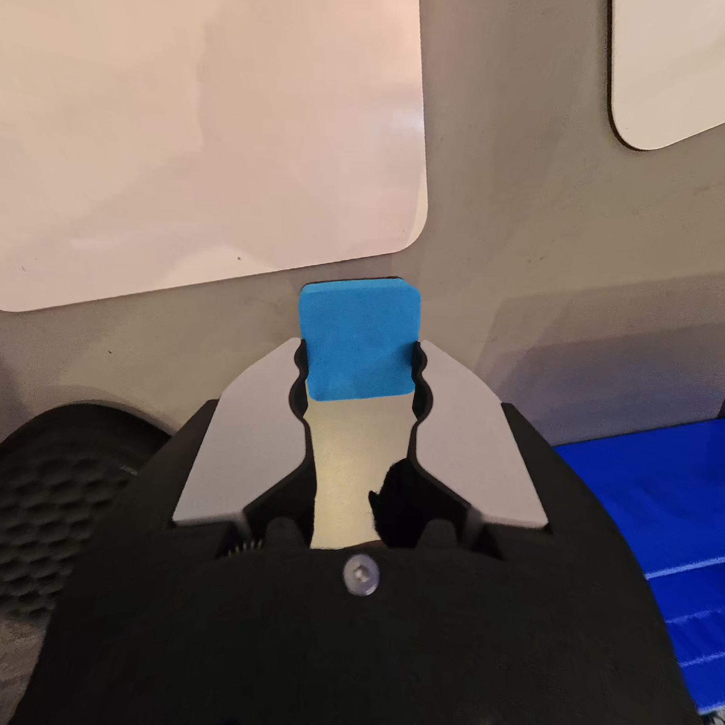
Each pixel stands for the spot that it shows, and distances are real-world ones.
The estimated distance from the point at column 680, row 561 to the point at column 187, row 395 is 27.4 centimeters.
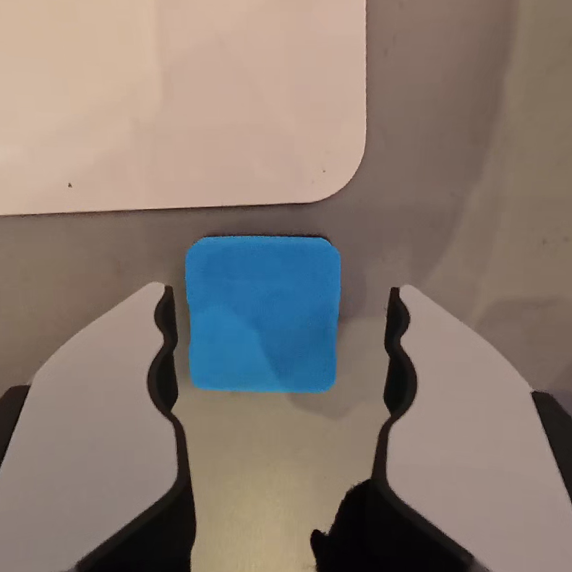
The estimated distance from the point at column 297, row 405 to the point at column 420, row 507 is 12.4 centimeters.
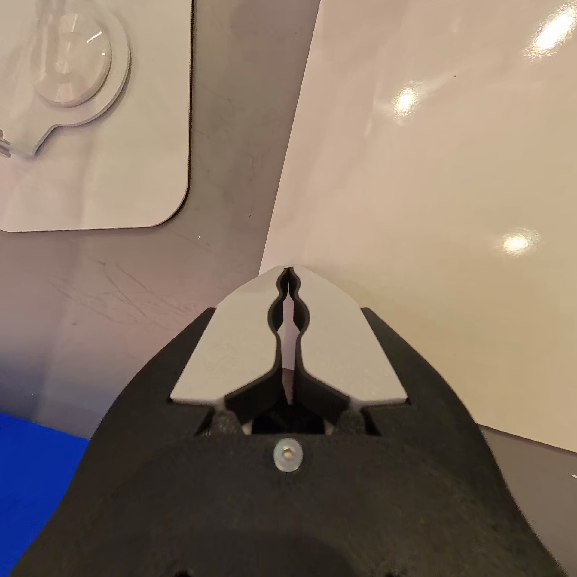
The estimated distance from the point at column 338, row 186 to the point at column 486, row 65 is 9.9 centimeters.
